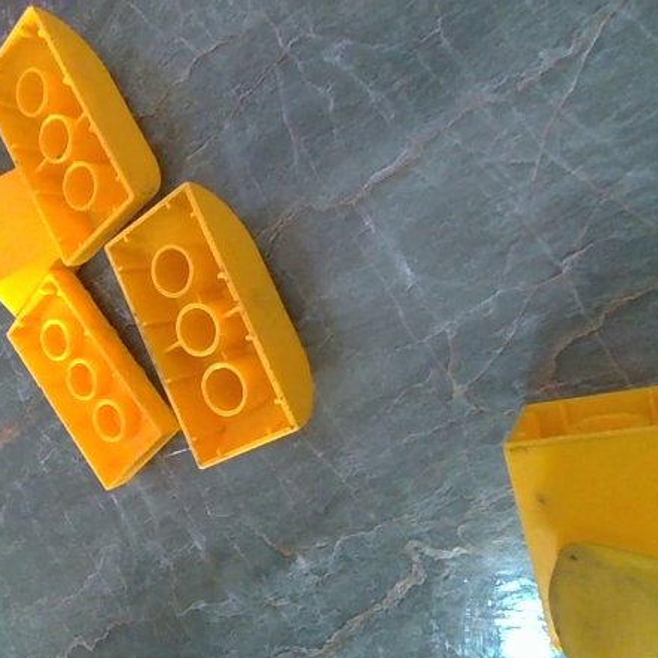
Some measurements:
Query: As a diptych made by cutting this image in two, which panel omits the yellow plastic lego plate at (100, 393), right or left?
Result: right
Query: To lose sight of the yellow plastic brick at (219, 335) as quickly as possible by panning, which way should the camera go, right or left?
Result: right
Query: Hit the yellow plastic lego plate at (100, 393) sideways toward the nearest side edge of the frame. Which way is that, left or right?
Result: left
